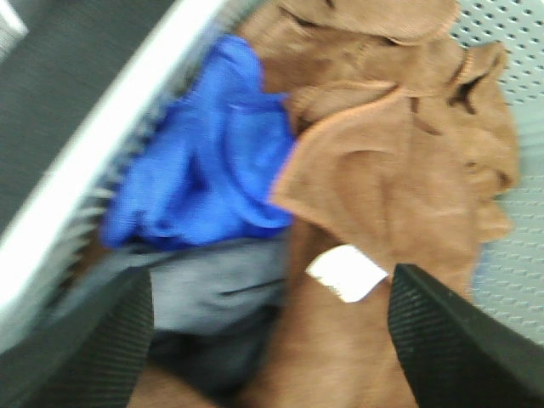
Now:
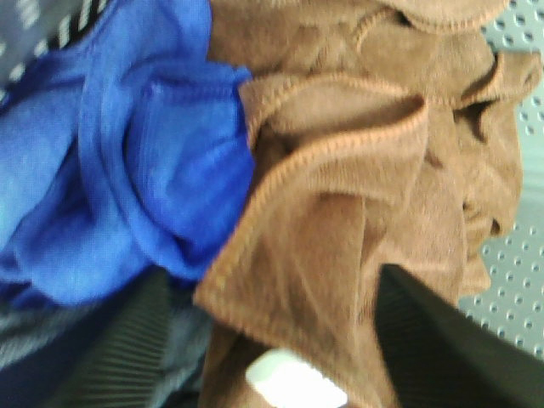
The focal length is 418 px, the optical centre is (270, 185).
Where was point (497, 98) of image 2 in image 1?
[474, 79]
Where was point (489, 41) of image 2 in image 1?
[462, 42]
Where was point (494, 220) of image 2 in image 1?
[499, 172]
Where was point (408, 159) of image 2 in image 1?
[397, 123]
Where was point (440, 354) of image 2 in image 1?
on the gripper
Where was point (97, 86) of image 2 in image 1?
[202, 114]
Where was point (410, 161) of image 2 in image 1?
[399, 123]
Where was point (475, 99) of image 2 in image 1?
[457, 83]
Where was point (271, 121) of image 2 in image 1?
[303, 115]
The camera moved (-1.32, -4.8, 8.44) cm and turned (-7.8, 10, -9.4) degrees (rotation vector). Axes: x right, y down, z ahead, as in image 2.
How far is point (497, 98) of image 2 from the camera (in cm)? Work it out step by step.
In image 1: (474, 79)
Lens distortion: small
With the camera's turn undone = (474, 79) rotated by (7.8, -10, 9.4) degrees = (414, 54)
Disparity in x = 414 − 497 = -83 px
Pixels from centre = 414 − 270 = 144 px
Depth = (focal length × move right − pixels from centre × move ahead) ÷ disparity = (418 × (-1.32) − 144 × 8.44) ÷ (-83) = (-551.76 − 1215.36) ÷ (-83) = -1767.12 ÷ (-83) = 21.3 cm
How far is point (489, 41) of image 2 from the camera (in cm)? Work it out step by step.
In image 1: (462, 42)
Lens distortion: small
With the camera's turn undone = (462, 42) rotated by (7.8, -10, 9.4) degrees = (411, 15)
Disparity in x = 411 − 489 = -78 px
Pixels from centre = 411 − 270 = 141 px
Depth = (focal length × move right − pixels from centre × move ahead) ÷ disparity = (418 × (-1.32) − 141 × 8.44) ÷ (-78) = (-551.76 − 1190.04) ÷ (-78) = -1741.8 ÷ (-78) = 22.3 cm
